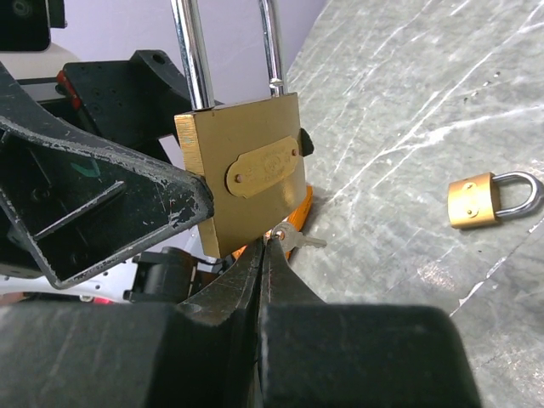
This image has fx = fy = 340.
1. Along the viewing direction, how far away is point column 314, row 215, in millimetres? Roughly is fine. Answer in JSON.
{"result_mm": 415}
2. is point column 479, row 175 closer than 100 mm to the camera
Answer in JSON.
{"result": false}
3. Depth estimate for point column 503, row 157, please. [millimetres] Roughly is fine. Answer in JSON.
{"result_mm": 241}
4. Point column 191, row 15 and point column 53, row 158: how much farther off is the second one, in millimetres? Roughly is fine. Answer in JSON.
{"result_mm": 38}
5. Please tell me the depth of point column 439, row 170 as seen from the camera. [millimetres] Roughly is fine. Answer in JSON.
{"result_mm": 283}
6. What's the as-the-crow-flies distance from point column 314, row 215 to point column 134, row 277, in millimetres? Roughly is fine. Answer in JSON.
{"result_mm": 241}
